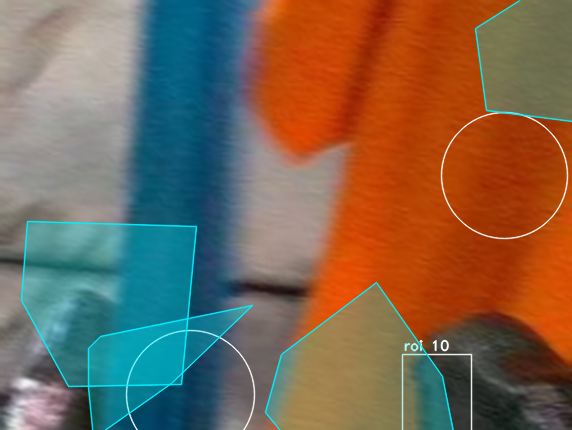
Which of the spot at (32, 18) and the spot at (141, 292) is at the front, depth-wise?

spot at (141, 292)

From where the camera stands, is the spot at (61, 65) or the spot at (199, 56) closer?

spot at (199, 56)

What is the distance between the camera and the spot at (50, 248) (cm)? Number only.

89

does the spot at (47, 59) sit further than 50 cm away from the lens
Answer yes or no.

yes

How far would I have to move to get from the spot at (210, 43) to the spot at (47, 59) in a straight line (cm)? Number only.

100

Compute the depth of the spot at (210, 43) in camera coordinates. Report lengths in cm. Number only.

8

